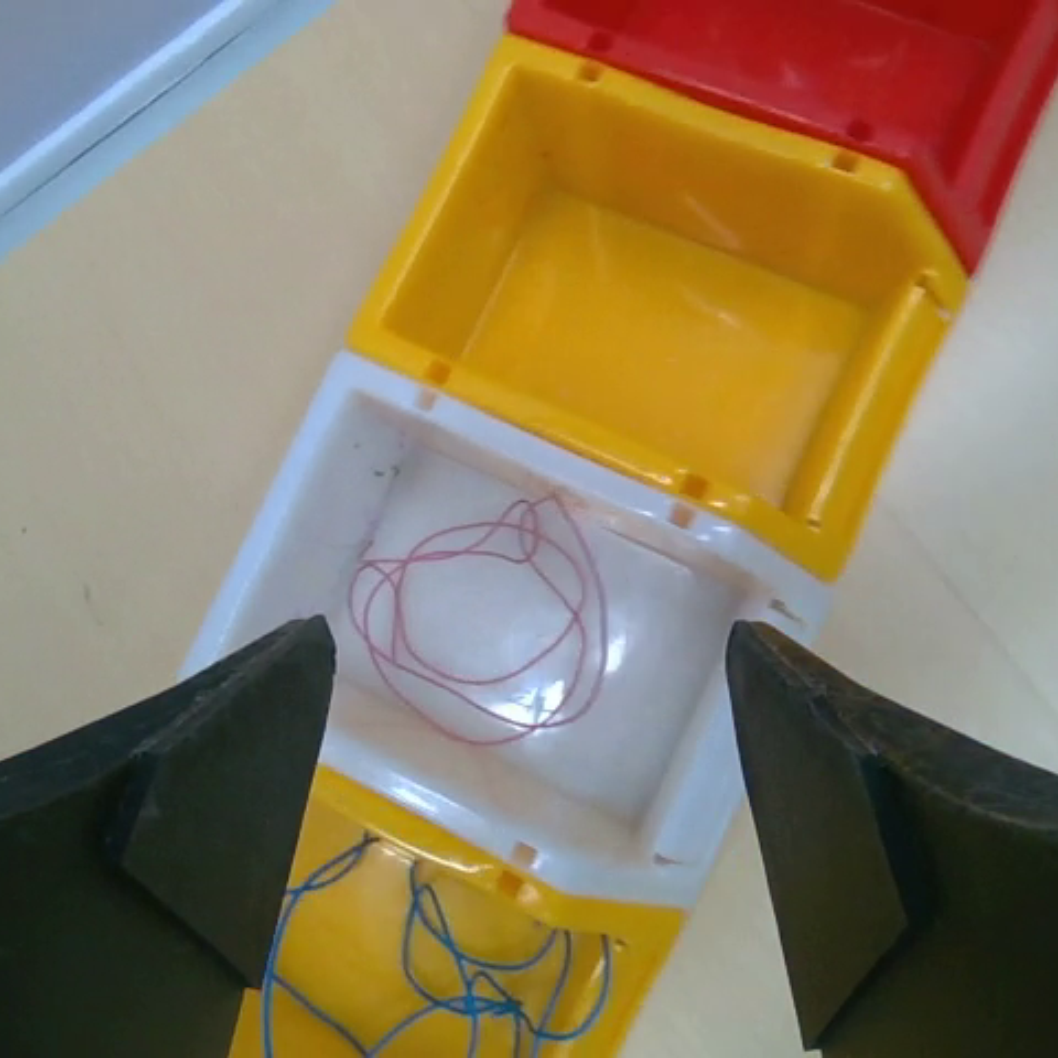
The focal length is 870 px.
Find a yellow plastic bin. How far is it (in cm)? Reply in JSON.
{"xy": [699, 296], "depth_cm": 34.3}
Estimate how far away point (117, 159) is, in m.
0.394
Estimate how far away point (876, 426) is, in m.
0.292
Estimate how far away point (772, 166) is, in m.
0.274
